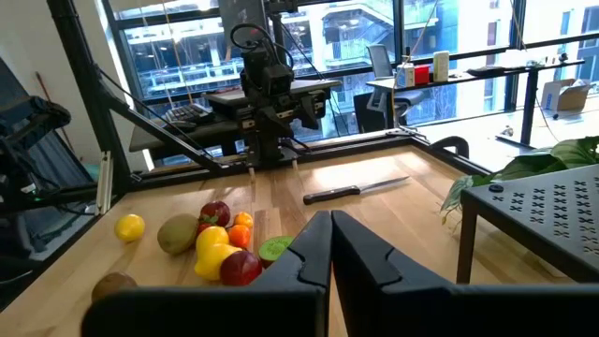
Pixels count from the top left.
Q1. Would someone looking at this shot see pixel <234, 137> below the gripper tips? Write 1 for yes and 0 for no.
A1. 0

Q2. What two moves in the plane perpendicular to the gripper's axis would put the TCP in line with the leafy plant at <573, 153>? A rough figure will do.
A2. 23 cm to the right / 3 cm down

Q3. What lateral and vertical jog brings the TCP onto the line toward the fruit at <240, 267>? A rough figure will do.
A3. 8 cm to the left / 16 cm down

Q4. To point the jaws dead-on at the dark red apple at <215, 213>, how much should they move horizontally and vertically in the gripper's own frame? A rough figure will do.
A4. 15 cm to the left / 18 cm down

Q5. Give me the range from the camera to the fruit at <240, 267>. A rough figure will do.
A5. 34 cm

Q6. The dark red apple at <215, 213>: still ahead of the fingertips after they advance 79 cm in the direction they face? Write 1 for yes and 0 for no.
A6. 0

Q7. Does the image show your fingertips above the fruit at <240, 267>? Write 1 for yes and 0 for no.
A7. 1

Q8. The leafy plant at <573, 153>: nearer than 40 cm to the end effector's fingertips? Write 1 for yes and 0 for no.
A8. 1

